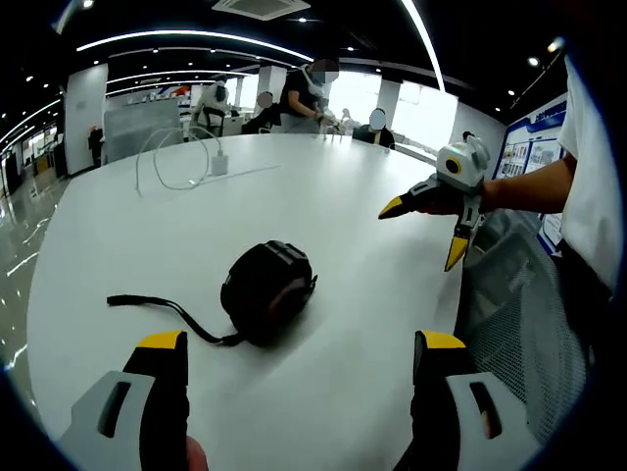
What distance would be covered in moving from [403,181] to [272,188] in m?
0.596

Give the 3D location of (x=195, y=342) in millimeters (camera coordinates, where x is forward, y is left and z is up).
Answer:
(164, 112, -102)

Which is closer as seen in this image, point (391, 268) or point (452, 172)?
point (452, 172)

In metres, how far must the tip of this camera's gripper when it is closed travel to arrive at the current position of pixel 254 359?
0.093

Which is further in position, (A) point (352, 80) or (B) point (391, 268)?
(A) point (352, 80)

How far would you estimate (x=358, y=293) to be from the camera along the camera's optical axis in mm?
267

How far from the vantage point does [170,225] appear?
0.313m

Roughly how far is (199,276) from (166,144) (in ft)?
3.557

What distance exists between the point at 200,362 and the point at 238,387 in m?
0.043

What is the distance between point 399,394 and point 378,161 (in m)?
1.146

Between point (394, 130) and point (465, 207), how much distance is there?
216.35 inches

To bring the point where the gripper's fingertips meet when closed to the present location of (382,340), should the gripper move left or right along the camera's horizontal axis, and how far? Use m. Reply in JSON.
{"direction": "right", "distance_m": 0.083}

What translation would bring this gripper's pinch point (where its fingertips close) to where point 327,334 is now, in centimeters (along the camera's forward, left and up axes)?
(9.3, -1.7, -4.5)

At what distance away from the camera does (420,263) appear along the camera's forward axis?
337 mm

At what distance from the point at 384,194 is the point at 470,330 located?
471mm

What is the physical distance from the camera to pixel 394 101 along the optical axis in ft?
13.727

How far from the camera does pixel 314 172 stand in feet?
2.173

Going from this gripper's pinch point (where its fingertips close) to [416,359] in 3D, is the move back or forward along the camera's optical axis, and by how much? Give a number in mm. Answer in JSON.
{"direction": "back", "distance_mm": 28}

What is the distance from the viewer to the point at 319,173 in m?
0.664

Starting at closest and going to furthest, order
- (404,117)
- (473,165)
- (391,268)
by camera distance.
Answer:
(473,165)
(391,268)
(404,117)

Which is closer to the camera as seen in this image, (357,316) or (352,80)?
(357,316)

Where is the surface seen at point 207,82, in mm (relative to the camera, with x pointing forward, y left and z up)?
(4562, 3191, 4914)

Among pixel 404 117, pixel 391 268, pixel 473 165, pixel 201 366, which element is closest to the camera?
pixel 201 366

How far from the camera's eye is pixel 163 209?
347 mm

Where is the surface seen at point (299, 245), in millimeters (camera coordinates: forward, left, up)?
(330, 15, -11)

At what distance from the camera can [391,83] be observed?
13.096ft

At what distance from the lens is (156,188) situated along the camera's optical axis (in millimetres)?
416
